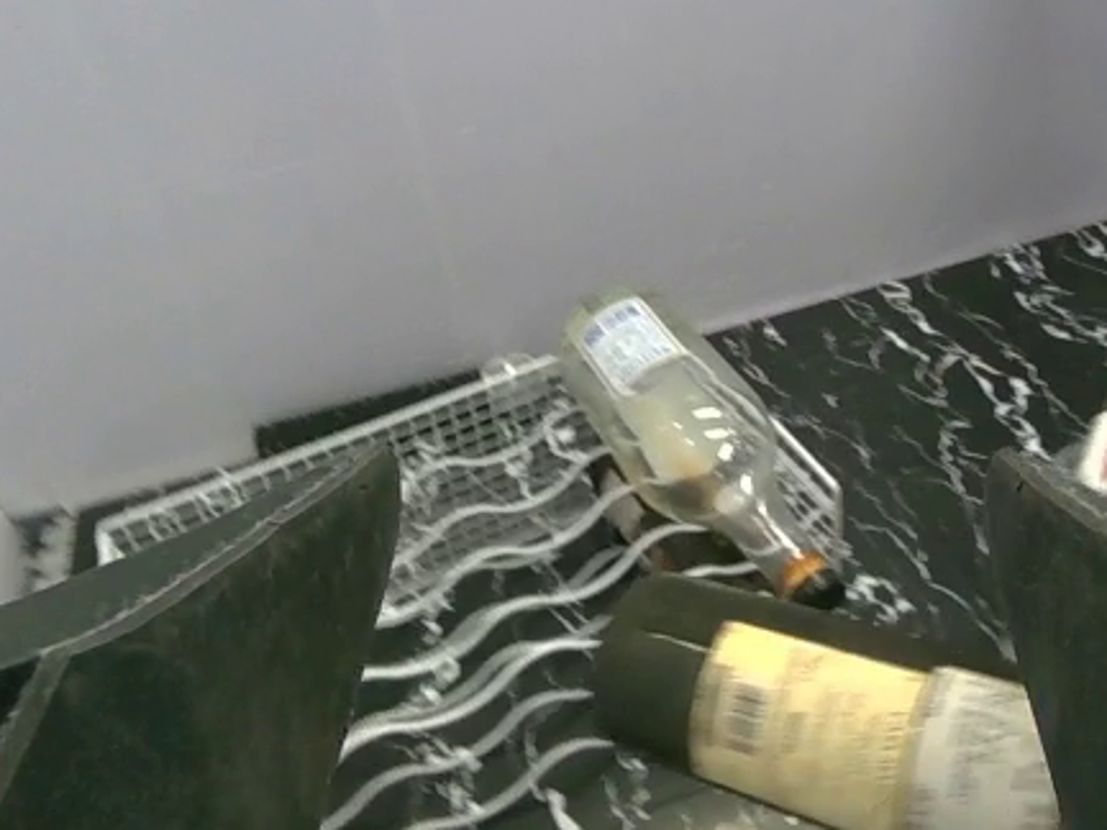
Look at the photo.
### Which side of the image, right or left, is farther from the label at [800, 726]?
left

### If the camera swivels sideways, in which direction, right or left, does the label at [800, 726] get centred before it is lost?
right

